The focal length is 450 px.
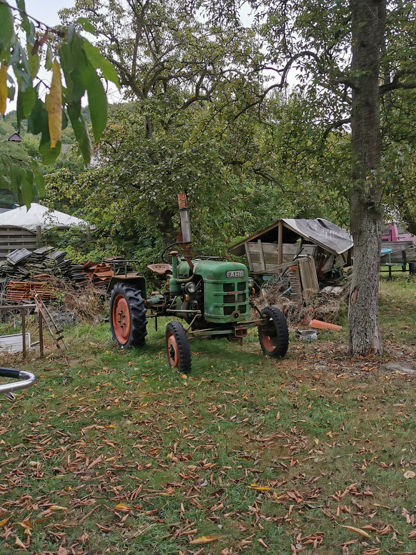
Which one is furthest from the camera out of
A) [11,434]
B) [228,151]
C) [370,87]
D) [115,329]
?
[228,151]

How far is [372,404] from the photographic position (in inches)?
172

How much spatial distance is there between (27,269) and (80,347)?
5.32 m

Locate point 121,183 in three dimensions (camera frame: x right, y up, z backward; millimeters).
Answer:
(-2127, 2314, -10927)

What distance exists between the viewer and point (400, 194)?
701 centimetres

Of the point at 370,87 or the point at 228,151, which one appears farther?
the point at 228,151

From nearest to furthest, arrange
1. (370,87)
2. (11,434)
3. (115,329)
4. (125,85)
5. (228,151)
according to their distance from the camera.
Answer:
(11,434) → (370,87) → (115,329) → (228,151) → (125,85)

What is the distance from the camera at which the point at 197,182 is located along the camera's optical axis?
10338 mm

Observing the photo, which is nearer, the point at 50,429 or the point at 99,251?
the point at 50,429

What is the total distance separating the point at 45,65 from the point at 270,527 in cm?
259

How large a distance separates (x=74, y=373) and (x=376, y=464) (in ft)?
12.3

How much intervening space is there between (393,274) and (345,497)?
45.9ft

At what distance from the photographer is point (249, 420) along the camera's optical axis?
4.09m

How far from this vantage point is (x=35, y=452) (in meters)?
3.58

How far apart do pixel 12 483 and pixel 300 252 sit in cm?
845

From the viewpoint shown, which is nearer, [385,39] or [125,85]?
[385,39]

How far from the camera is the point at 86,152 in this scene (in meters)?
1.17

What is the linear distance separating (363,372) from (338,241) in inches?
257

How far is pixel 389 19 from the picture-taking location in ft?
18.3

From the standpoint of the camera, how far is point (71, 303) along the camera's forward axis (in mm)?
9774

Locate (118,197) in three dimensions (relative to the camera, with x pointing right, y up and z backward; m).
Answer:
(-2.25, 2.01, -11.24)

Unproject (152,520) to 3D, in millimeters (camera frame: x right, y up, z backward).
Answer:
(-326, -1428, -2707)

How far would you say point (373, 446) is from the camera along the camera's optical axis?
354 cm
